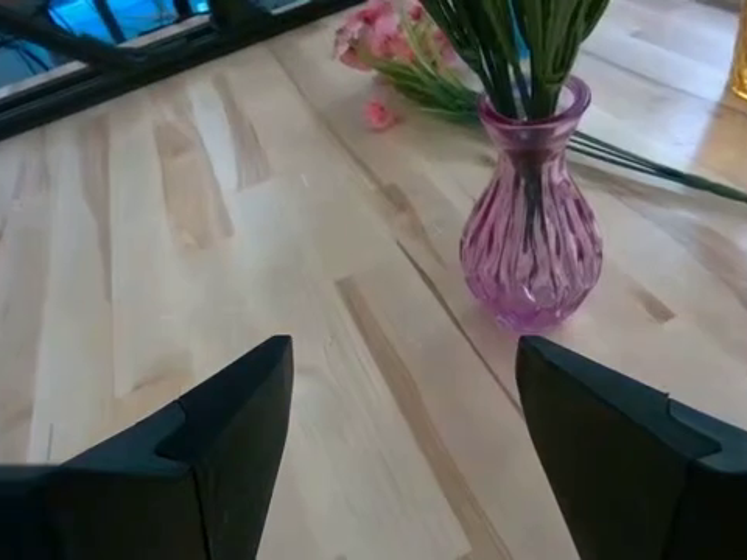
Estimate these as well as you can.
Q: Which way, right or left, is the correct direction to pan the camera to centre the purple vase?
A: Right
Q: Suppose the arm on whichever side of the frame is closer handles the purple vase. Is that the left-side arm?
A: No
